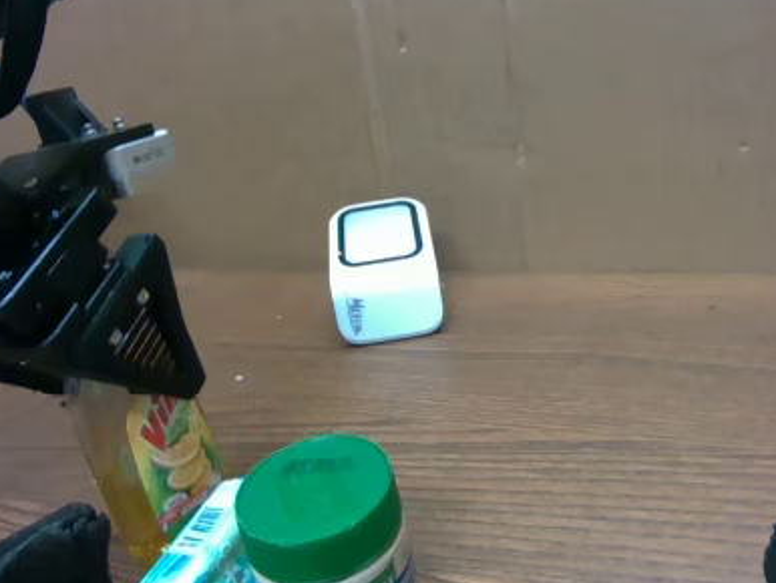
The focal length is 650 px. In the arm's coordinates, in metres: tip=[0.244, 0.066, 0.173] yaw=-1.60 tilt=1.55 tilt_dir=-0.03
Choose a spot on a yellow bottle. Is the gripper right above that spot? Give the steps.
Yellow bottle: pixel (159, 471)
Going straight down, the gripper lands: below the image
Gap right in the image ≈ -0.158 m
Gap up in the image ≈ 0.171 m
Image right, in the arm's axes = (cos(yaw), sin(yaw)) = (cos(-1.60), sin(-1.60)) = (-0.029, -1.000)
Image up, in the arm's axes = (-sin(yaw), cos(yaw)) = (1.000, -0.029)
Move = gap right × image right + gap up × image up = -0.158 × (-0.029, -1.000) + 0.171 × (1.000, -0.029) = (0.176, 0.153) m
Target = tip + move = (0.244, 0.066) + (0.176, 0.153) = (0.420, 0.219) m
Distance to move = √(0.176² + 0.153²) = 0.233 m
Lined up (within 0.02 m)? 0.233 ≥ 0.02, so no
